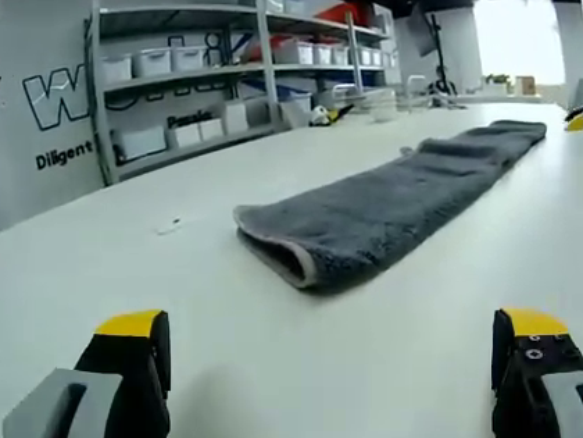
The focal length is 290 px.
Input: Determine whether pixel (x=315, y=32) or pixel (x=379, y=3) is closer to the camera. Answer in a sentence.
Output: The nearer to the camera, of pixel (x=315, y=32) and pixel (x=379, y=3), is pixel (x=315, y=32).
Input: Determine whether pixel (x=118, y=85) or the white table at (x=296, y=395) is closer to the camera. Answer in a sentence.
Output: The nearer to the camera, of pixel (x=118, y=85) and the white table at (x=296, y=395), is the white table at (x=296, y=395).
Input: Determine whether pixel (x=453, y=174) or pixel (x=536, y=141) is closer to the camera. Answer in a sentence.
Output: The nearer to the camera, of pixel (x=453, y=174) and pixel (x=536, y=141), is pixel (x=453, y=174).
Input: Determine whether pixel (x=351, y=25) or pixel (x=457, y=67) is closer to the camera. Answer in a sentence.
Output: The nearer to the camera, of pixel (x=351, y=25) and pixel (x=457, y=67), is pixel (x=351, y=25).
